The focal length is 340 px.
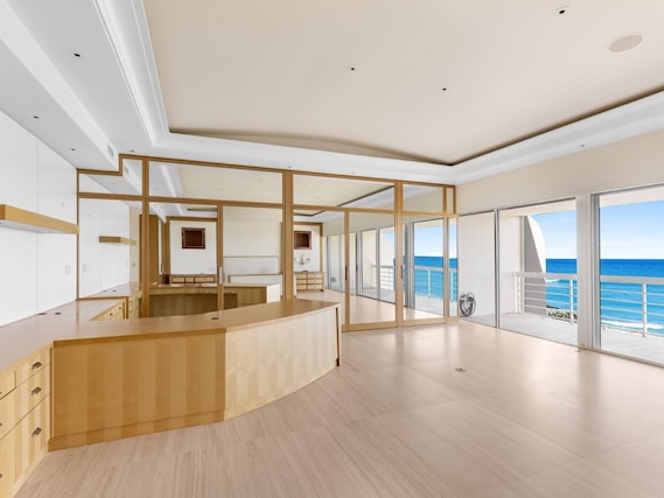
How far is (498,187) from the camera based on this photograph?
6.26 metres

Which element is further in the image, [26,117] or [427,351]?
[427,351]

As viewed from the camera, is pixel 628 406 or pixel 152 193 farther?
pixel 152 193

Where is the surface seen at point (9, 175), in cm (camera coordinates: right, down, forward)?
(-274, -63, 284)

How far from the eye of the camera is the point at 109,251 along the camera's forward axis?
5.50 m

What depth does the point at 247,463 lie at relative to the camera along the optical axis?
2.21 meters

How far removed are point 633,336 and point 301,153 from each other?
5959 mm

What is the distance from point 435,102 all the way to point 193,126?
10.6 feet

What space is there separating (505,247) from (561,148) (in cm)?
281

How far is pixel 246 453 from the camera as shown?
91.5 inches

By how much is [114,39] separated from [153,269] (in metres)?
3.70

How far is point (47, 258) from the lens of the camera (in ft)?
11.7

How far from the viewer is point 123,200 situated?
4818 mm

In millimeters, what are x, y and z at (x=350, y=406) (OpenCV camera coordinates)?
(166, 1416, 3078)

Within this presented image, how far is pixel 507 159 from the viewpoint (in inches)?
226

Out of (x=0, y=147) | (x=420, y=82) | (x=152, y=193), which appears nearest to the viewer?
(x=0, y=147)

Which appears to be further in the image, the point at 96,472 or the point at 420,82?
the point at 420,82

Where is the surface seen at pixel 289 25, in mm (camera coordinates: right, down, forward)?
(-343, -1822, 2773)

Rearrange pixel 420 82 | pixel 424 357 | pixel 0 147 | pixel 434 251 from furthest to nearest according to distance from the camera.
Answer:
pixel 434 251, pixel 424 357, pixel 420 82, pixel 0 147

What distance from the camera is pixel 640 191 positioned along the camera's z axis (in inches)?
179

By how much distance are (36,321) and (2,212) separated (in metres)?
1.35

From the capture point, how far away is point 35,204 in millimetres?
3301

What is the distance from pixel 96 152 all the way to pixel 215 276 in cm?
239
